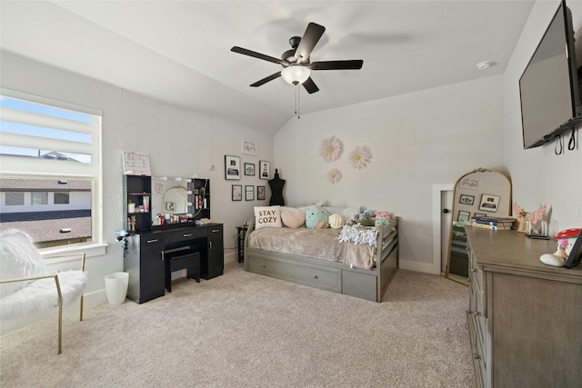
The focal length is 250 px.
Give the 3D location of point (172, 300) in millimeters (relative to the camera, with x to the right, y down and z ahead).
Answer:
(-1358, 1218, 2846)

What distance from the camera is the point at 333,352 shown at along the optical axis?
6.33 ft

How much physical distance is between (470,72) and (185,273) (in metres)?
4.67

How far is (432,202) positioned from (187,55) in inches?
146

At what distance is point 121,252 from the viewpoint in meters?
3.01

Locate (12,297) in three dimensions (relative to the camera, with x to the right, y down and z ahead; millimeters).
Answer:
(-2116, 787, 1888)

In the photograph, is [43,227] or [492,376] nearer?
[492,376]

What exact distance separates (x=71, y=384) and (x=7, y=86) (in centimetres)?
253

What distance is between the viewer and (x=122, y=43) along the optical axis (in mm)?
2400

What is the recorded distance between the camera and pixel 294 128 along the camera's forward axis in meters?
4.99

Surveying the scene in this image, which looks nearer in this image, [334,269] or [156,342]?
[156,342]

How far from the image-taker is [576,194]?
132 centimetres

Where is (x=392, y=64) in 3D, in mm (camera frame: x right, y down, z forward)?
(1196, -1523, 2932)

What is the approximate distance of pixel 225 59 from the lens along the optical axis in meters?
2.78

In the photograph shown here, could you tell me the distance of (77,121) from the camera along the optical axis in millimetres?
2688

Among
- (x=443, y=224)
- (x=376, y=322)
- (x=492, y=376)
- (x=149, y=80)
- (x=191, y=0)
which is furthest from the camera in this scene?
(x=443, y=224)

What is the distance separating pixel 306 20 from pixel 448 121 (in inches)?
103

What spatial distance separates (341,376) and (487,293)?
3.60 ft

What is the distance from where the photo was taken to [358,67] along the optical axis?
2.24 m

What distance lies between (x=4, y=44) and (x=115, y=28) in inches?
36.0

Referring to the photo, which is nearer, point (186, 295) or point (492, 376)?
point (492, 376)

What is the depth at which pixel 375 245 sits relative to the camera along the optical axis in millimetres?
2859

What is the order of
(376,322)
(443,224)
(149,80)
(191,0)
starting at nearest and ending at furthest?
(191,0)
(376,322)
(149,80)
(443,224)
